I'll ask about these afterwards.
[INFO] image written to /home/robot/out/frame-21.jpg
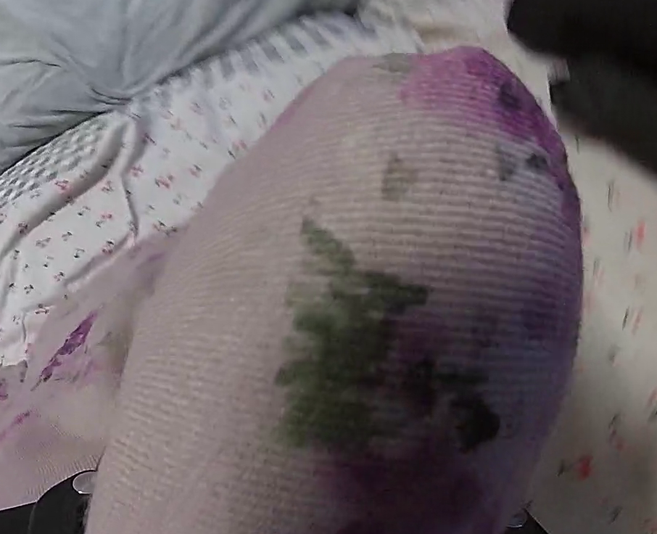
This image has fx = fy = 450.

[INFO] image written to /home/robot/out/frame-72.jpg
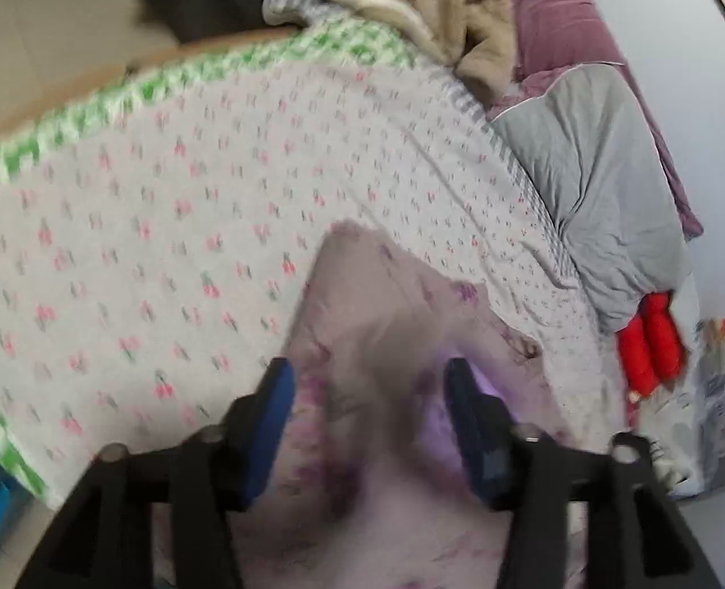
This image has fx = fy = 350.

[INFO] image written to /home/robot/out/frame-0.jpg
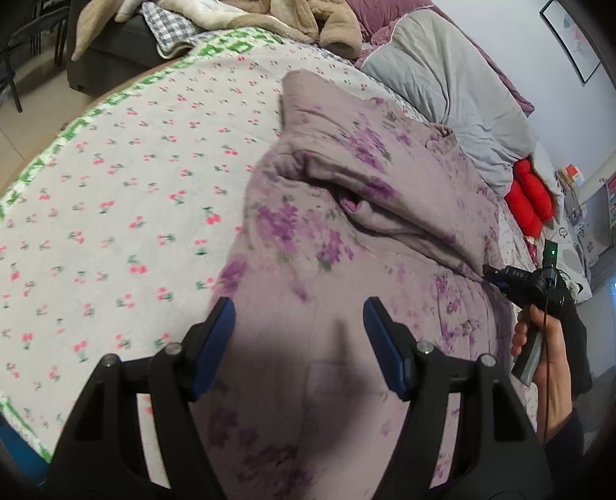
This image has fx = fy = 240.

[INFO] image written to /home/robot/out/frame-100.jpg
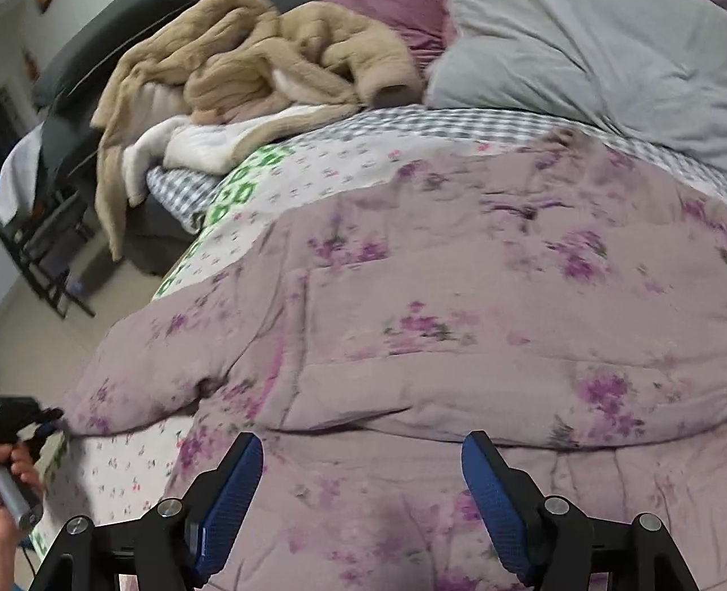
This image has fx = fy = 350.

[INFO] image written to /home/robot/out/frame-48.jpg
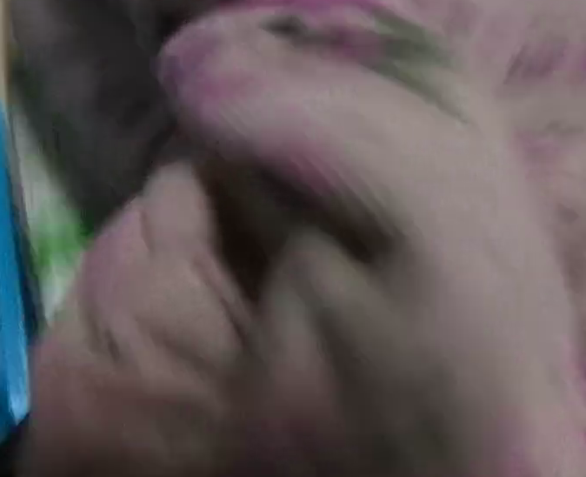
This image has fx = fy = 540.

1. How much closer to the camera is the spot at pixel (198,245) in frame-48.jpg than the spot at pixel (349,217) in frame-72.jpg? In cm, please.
27.5 centimeters.
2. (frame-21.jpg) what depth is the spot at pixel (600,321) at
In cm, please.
22.1 centimeters.
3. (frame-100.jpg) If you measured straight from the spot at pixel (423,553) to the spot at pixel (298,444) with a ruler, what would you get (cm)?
10.2 centimeters.
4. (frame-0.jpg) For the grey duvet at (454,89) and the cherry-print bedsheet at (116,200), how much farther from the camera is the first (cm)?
35.1 centimeters.
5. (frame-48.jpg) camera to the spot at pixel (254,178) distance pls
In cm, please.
7.4 centimeters.
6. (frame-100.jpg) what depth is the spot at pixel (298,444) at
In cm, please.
20.1 centimeters.
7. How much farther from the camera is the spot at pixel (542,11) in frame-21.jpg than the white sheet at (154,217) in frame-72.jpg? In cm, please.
4.3 centimeters.
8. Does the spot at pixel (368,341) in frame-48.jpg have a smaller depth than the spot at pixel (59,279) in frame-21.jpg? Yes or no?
Yes.
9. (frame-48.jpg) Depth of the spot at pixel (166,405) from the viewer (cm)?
6.3 centimeters.
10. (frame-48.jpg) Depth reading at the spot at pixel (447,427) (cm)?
5.7 centimeters.
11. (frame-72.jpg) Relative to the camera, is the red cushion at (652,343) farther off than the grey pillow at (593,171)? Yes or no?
Yes.
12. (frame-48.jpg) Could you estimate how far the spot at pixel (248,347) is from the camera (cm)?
6.6 centimeters.
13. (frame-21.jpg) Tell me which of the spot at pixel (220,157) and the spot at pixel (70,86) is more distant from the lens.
The spot at pixel (70,86).
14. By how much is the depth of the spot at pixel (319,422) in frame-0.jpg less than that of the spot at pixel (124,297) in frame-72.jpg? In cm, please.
8.8 centimeters.
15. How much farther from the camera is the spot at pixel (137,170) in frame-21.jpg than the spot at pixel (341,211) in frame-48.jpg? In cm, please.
34.8 centimeters.
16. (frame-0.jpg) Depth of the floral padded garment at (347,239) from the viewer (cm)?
19.3 centimeters.
